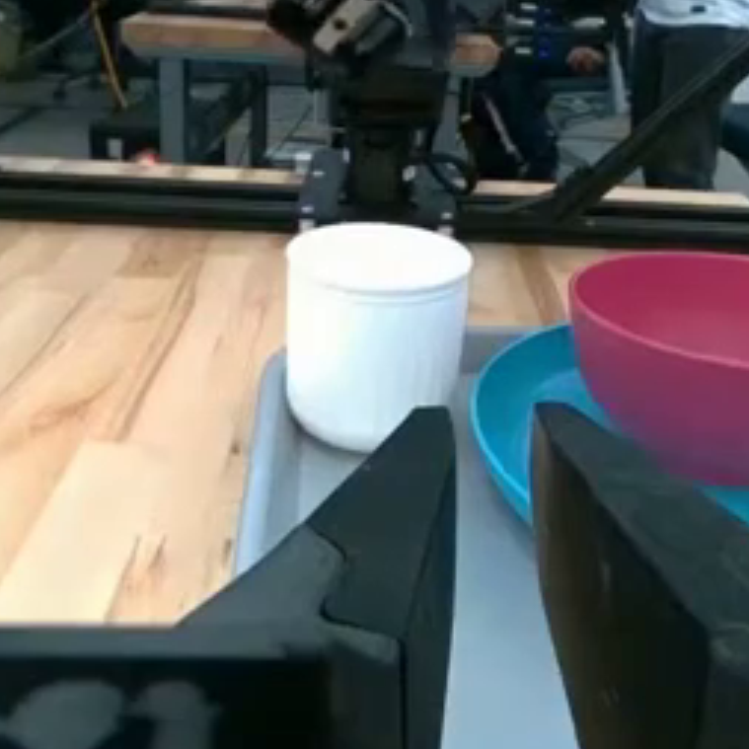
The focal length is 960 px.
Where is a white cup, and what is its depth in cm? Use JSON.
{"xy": [380, 273], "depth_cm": 43.4}
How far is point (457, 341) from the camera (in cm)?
45.4
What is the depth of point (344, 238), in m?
0.474
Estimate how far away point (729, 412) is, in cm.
38.5
